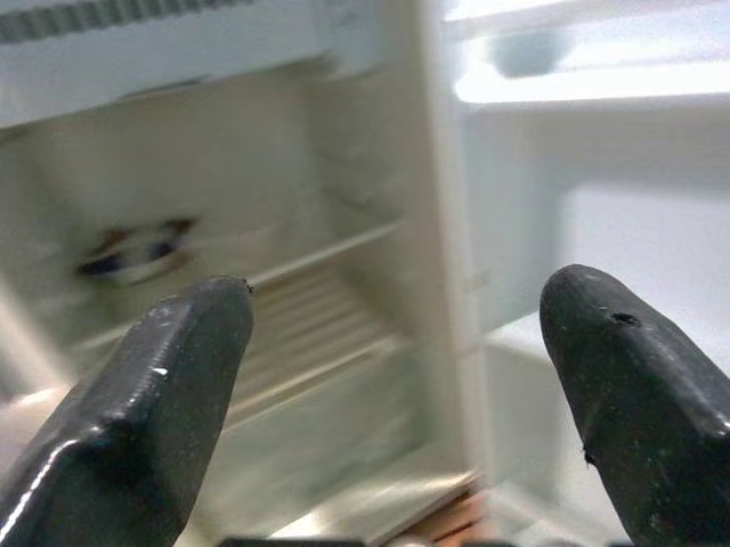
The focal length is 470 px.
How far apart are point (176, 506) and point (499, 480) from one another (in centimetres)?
49.0

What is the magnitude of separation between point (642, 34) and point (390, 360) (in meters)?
0.459

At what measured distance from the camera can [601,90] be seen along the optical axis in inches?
10.66

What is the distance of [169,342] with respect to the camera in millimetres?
66

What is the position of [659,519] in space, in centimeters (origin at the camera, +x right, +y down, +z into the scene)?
(4.1, 3.4, 6.4)

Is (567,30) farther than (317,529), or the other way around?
(317,529)

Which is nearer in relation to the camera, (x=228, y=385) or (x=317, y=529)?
(x=228, y=385)

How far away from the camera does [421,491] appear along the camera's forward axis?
679mm

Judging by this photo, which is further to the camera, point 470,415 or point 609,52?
point 470,415

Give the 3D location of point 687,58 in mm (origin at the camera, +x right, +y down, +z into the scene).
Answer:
(167, -113, 239)

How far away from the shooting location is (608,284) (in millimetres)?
88

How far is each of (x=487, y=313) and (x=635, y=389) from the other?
33.4cm

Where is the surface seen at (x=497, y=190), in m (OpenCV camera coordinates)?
(0.100, -0.064, 0.354)

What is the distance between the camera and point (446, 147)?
0.340 metres

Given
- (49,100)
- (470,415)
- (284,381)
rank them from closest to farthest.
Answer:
1. (49,100)
2. (470,415)
3. (284,381)

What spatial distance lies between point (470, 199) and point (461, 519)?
21.05 inches

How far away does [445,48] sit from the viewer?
30.8cm

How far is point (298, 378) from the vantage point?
57.9cm

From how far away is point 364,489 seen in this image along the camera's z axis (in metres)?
0.689

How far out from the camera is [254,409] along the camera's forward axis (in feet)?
1.824

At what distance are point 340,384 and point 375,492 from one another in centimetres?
20.5

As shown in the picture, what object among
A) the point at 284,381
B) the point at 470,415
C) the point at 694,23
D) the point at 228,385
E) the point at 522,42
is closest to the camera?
the point at 228,385
